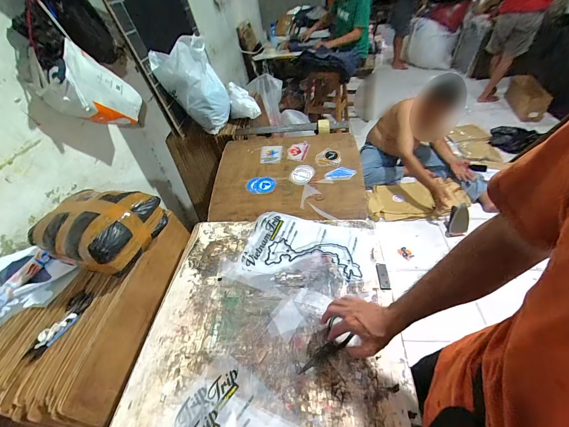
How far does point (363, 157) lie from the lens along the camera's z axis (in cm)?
219.0

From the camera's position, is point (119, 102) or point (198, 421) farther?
point (119, 102)

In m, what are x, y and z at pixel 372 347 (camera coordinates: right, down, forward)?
(0.164, 0.250, 0.518)

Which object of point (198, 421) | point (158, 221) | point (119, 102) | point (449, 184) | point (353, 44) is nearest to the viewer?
point (198, 421)

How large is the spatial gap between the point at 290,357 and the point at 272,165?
0.730m

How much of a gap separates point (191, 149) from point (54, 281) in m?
0.845

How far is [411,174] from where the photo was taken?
218.4 cm

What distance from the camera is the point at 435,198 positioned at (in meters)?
1.945

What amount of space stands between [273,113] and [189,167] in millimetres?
870

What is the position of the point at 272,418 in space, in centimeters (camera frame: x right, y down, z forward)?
(-2.3, 39.3, 53.5)

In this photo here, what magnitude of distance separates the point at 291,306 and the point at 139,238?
45.7cm

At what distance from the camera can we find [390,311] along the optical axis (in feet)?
1.709

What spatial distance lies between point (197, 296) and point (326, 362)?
36.8 centimetres

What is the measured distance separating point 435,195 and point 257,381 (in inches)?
72.05

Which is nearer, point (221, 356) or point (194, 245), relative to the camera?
point (221, 356)

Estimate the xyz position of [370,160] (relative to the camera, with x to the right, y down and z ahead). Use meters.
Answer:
(0.663, -0.411, 2.153)

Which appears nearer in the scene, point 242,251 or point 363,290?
point 363,290

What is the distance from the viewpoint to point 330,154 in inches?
43.54

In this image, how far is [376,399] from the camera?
0.546 metres

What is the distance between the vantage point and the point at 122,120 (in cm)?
110.3

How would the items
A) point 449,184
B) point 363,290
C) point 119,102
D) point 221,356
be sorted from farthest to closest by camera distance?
1. point 449,184
2. point 119,102
3. point 363,290
4. point 221,356

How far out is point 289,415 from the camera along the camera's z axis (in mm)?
538

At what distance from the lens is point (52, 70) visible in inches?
34.39
